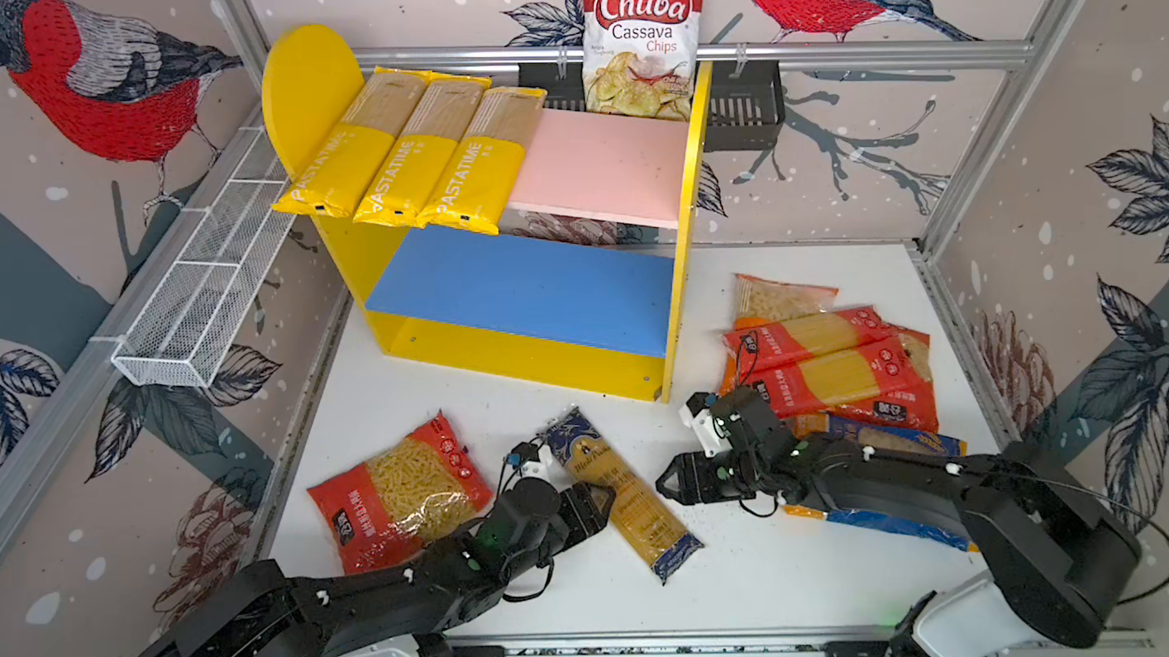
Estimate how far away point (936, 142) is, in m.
1.087
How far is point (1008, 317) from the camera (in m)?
1.030
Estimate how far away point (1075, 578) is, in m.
0.444
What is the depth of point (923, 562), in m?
0.839
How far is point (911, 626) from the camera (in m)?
0.657
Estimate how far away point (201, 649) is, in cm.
43.6
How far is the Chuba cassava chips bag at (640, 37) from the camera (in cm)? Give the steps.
Edge pixels: (582, 35), (698, 39)
Actual size: about 17.0 cm
Apparent size = sqrt((698 - 582)^2 + (39 - 35)^2) = 116 px
Focal length: about 600 px
Depth = focal length * actual size / apparent size = 600 * 17.0 / 116 = 87.9 cm
